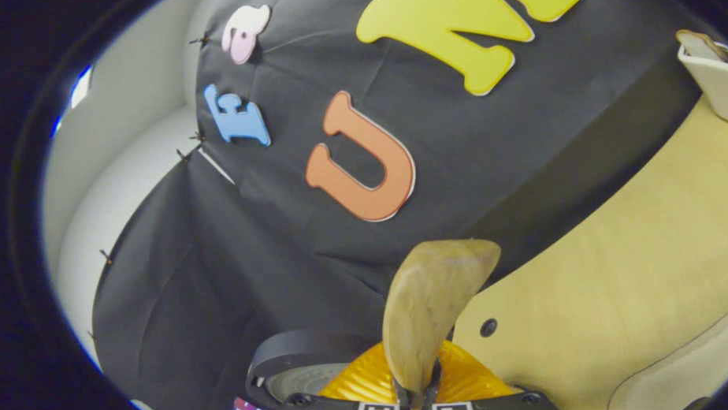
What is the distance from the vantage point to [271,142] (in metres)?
0.766

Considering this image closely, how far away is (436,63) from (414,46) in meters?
0.059

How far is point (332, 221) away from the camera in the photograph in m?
0.841

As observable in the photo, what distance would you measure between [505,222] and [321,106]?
0.549 meters

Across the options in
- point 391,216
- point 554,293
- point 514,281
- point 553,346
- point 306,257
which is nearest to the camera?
point 553,346

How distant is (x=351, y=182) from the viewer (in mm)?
705

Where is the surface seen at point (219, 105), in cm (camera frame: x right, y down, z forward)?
(-54.0, -42.5, 76.8)

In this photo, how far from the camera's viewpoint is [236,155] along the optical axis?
896mm

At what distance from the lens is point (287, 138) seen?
0.725 metres

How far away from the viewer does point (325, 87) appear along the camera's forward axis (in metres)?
0.561

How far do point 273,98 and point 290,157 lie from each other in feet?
0.711

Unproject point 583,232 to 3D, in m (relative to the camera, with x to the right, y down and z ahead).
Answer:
(0.459, 0.047, 0.401)

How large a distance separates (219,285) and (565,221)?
1.188 metres

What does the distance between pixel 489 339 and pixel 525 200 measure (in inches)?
14.68

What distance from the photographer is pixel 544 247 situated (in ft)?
1.762

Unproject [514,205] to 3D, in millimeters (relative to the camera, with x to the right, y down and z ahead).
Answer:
(329, -9, 506)

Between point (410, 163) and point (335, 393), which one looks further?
point (410, 163)

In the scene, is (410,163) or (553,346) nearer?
(553,346)

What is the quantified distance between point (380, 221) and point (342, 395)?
0.664 metres

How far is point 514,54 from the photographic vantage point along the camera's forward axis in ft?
1.047

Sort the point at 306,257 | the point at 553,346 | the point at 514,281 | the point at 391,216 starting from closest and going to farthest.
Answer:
the point at 553,346 < the point at 514,281 < the point at 391,216 < the point at 306,257

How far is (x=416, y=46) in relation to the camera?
1.314 feet

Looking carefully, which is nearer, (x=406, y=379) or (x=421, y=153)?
(x=406, y=379)
